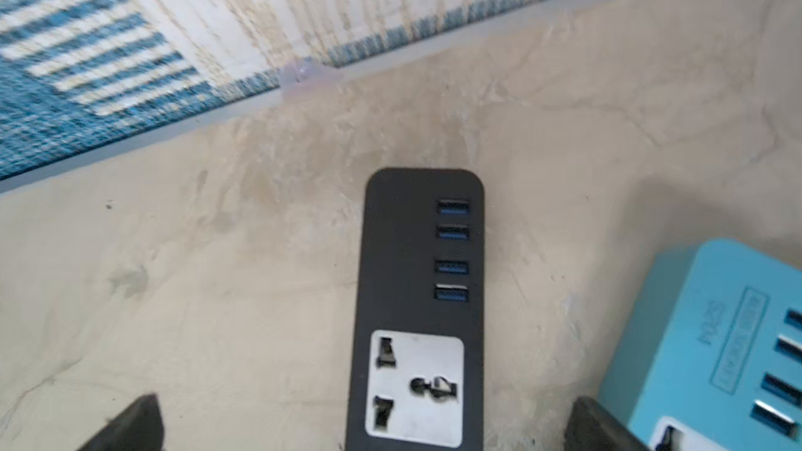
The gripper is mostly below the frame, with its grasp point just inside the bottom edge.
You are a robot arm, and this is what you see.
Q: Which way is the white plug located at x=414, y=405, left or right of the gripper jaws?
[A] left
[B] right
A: [B]
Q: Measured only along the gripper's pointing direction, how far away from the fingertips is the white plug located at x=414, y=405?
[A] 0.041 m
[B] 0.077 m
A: [A]
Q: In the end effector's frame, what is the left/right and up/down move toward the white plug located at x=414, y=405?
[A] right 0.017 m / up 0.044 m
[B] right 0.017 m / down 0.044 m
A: [B]
